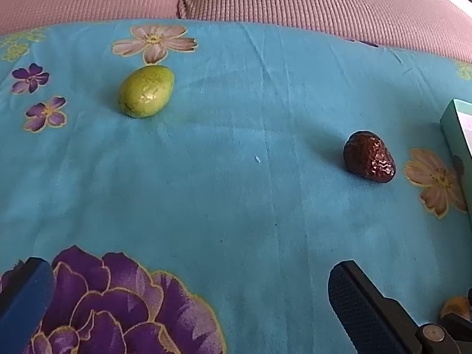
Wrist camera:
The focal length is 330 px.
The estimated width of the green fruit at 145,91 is 5 cm.
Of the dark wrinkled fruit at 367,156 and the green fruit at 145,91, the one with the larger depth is the green fruit.
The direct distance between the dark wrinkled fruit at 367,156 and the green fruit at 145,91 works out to 17 cm.
